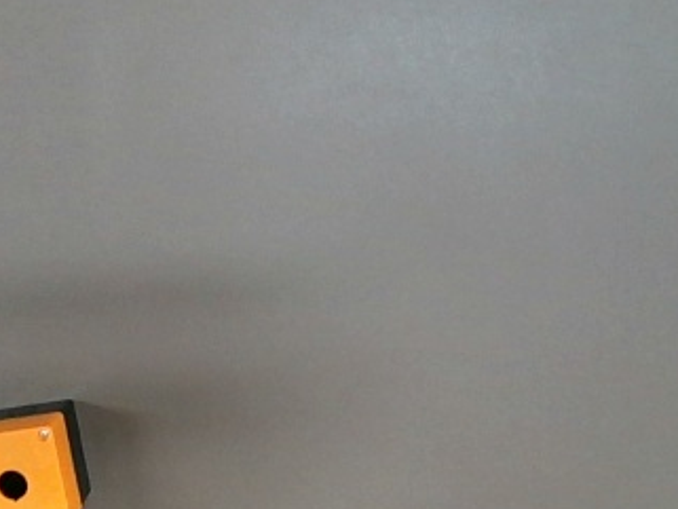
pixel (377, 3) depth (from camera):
23.2 inches
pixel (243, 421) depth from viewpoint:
24.6 inches
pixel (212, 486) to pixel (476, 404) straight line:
8.4 inches
